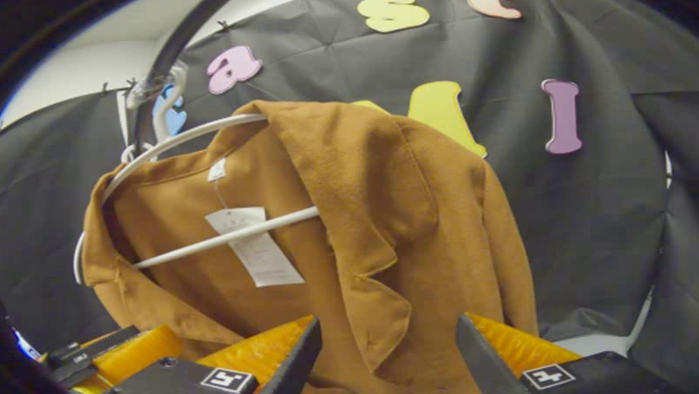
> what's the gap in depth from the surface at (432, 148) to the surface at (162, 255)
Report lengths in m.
0.035
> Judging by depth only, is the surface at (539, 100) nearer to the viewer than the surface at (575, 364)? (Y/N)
N
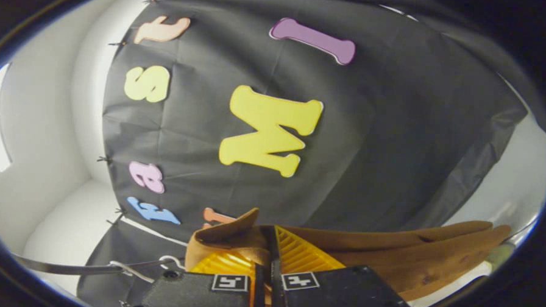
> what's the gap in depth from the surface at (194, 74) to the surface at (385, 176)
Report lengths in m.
0.075
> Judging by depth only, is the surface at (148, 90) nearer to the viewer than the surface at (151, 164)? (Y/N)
Y
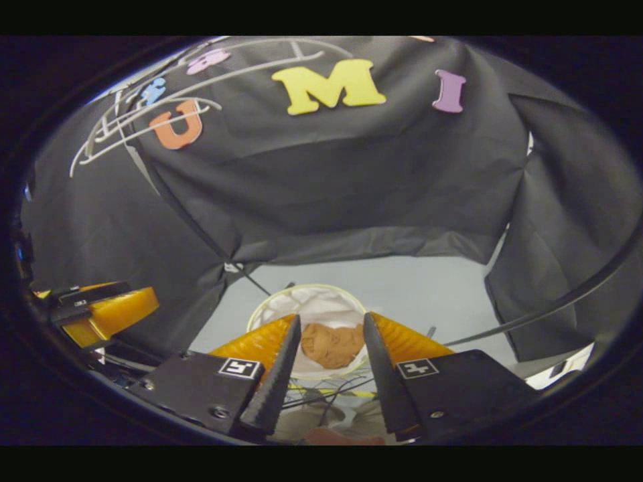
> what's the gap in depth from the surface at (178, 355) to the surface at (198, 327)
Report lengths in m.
1.104
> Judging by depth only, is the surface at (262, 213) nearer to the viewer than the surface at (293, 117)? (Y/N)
N
